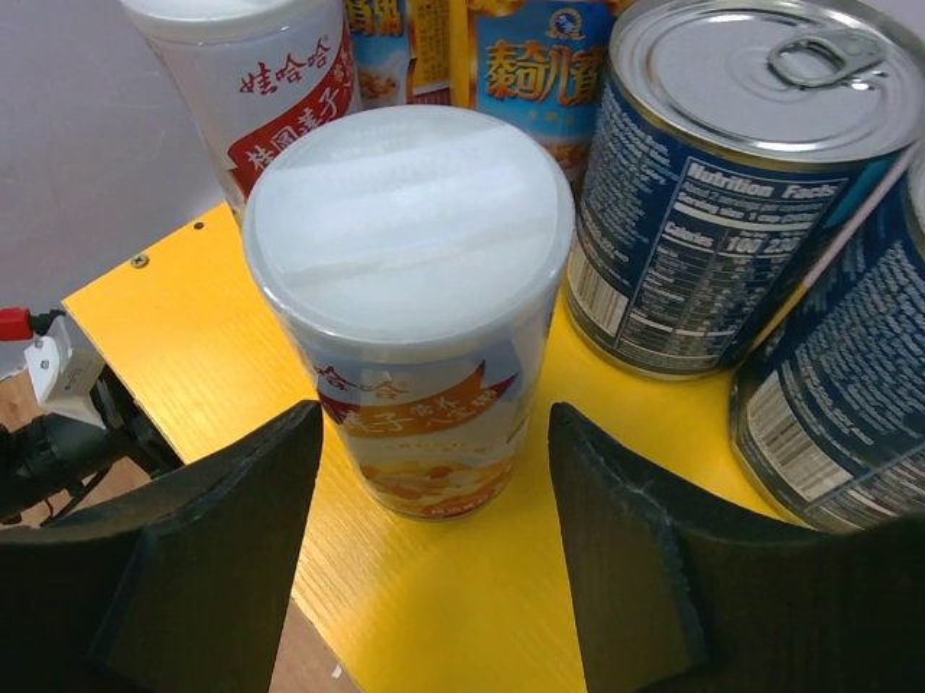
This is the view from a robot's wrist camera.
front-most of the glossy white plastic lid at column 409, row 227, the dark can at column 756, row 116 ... the glossy white plastic lid
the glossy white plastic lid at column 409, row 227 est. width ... 6 centimeters
